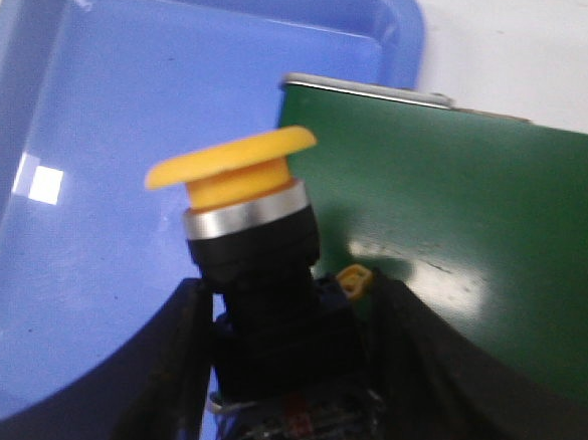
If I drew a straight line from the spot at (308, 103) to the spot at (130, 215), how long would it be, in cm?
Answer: That's roughly 14.5 cm.
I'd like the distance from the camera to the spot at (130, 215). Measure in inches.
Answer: Depth: 12.1 in.
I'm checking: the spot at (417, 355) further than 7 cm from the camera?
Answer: yes
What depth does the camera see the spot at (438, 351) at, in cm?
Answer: Roughly 8.7 cm.
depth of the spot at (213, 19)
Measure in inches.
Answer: Roughly 12.3 in from the viewpoint.
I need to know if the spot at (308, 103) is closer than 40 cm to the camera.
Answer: yes
